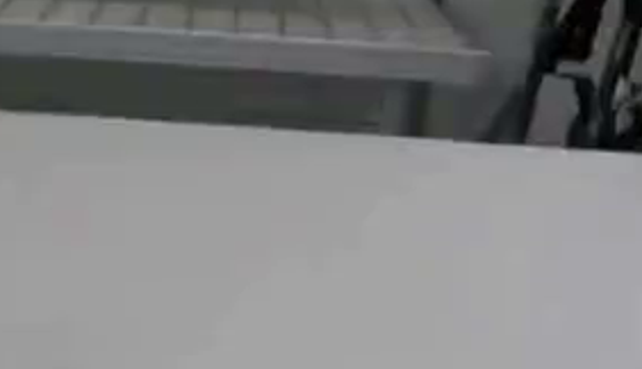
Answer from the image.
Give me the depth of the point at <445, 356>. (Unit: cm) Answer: 27.8
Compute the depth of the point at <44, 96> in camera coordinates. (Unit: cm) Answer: 122.3
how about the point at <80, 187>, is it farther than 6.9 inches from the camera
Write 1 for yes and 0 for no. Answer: 1
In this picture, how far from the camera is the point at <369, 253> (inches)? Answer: 13.5
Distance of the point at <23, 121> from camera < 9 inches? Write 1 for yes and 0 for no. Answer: 0
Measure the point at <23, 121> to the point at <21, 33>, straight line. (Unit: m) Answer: 0.490
